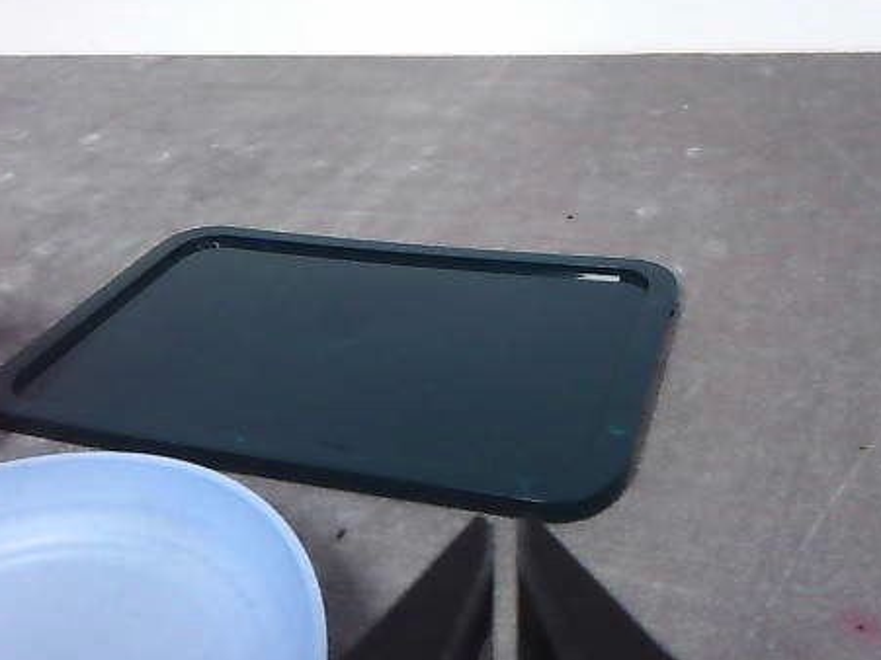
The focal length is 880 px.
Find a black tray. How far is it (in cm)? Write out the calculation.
Location: (469, 379)
Endpoints: (30, 344), (649, 394)
Size in the image = sqrt((649 - 30)^2 + (394 - 344)^2) = 621 px
Real size: about 26.7 cm
Depth = focal length * real size / size in the image = 880 * 26.7 / 621 = 37.8 cm
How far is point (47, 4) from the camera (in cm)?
82.9
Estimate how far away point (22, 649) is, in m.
0.260
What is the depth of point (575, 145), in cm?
55.4
